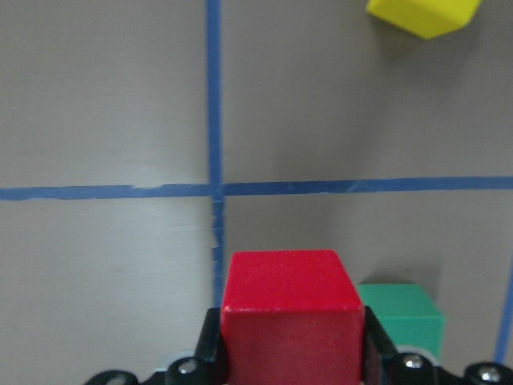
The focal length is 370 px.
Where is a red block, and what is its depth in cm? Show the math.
Pixel: (292, 308)
Edge pixels: (221, 317), (363, 317)
Size in the image = 363 − 221 = 142 px
Actual size ≈ 5.1 cm
Depth = focal length × actual size / size in the image = 370 × 5.1 / 142 = 13.3 cm
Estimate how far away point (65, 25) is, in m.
0.254
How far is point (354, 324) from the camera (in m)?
0.133
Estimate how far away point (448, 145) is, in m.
0.274
